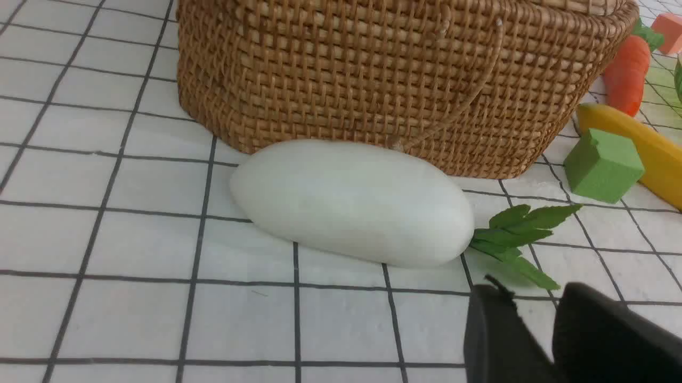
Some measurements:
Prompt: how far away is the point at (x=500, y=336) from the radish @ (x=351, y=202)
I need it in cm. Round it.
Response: approx. 14 centimeters

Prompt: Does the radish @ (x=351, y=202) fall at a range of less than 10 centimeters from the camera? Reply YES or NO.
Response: NO

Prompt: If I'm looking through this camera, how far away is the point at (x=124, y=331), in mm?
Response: approx. 198 millimeters

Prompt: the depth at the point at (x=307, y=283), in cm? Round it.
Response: approx. 23 centimeters

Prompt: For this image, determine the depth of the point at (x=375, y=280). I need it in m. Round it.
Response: approx. 0.24 meters

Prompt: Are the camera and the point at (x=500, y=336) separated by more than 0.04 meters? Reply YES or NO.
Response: YES

